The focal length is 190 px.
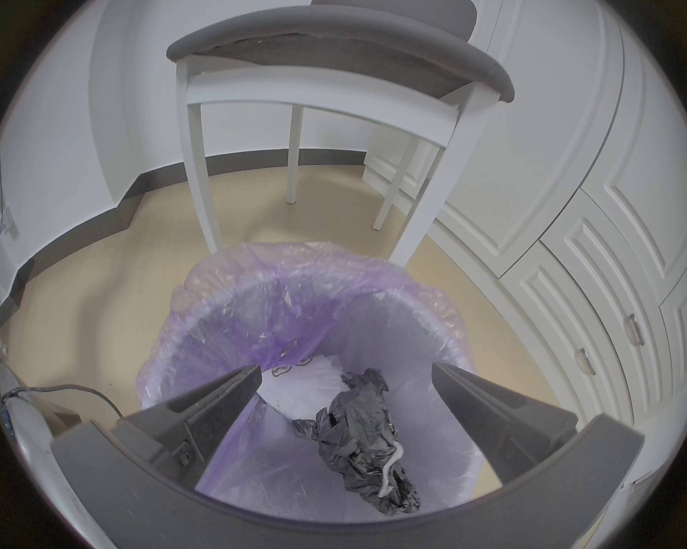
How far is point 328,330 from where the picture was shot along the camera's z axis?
173 millimetres

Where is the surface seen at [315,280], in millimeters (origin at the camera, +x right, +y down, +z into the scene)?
(-23, 5, 149)

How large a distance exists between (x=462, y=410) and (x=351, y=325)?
11.8 centimetres

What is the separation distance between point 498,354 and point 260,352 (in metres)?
0.602

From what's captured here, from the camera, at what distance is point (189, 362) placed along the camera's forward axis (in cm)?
9.7

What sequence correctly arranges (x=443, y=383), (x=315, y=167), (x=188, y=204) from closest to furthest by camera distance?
(x=443, y=383), (x=188, y=204), (x=315, y=167)

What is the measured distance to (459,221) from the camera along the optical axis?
1.840 ft

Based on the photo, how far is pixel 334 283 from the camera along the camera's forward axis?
15.3cm

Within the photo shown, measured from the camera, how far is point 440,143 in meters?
0.137

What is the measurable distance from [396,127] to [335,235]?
440 millimetres

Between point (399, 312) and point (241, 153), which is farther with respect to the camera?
point (241, 153)

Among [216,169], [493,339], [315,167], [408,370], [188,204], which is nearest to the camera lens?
[408,370]

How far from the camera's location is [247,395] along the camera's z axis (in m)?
0.072

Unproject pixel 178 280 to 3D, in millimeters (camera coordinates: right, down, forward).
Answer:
(-398, 13, 355)

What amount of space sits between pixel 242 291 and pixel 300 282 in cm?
4.5

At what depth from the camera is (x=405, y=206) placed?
749 millimetres

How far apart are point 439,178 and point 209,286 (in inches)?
8.85

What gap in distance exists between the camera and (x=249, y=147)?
0.701 m

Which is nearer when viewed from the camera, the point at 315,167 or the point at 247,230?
the point at 247,230

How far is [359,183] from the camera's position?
892mm

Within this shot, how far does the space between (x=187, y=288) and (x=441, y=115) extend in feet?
0.840

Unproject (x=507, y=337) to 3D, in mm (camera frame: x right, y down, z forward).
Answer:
(527, 202, 456)

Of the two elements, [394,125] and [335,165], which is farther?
[335,165]
